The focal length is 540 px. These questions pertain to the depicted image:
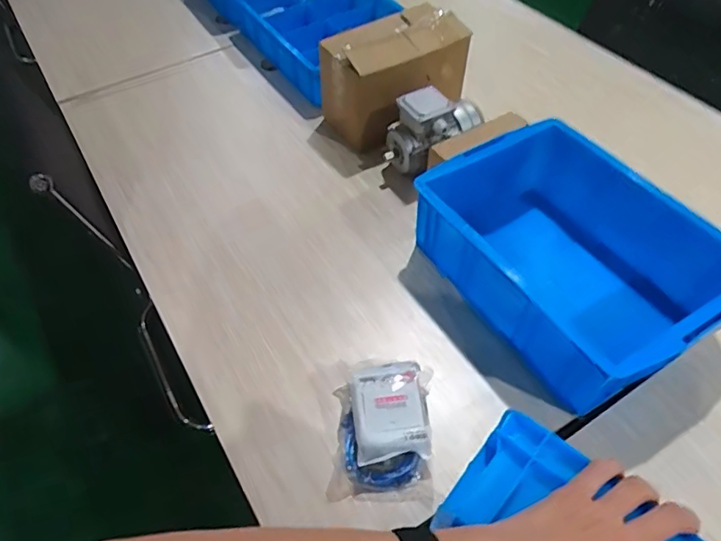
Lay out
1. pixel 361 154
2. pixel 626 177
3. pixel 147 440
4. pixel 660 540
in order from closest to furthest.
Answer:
pixel 660 540
pixel 626 177
pixel 361 154
pixel 147 440

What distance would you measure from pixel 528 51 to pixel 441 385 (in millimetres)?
892

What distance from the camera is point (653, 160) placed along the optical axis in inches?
51.84

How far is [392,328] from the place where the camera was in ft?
3.082

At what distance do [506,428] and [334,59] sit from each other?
0.934 meters

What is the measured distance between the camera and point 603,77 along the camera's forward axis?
50.69 inches

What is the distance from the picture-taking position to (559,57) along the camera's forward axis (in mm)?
1283

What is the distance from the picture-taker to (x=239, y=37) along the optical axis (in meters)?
1.890

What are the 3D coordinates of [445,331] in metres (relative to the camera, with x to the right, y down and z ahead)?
(0.141, 0.101, 0.906)

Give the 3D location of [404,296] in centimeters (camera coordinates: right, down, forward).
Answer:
(7.6, 4.5, 93.7)

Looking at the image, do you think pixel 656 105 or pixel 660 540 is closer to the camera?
pixel 660 540

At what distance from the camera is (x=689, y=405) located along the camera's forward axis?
0.756m

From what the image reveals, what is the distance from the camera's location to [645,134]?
1.306 metres

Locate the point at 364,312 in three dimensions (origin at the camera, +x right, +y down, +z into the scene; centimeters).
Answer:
(0.6, 7.6, 96.8)

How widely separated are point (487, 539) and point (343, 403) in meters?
0.446

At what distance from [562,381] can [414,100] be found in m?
0.593

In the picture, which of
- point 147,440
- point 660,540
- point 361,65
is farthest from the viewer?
point 147,440

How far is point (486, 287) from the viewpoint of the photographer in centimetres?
85.2

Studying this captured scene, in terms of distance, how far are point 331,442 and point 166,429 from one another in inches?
58.74

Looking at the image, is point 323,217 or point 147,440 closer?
point 323,217

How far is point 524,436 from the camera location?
42.1 cm

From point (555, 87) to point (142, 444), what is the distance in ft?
5.987
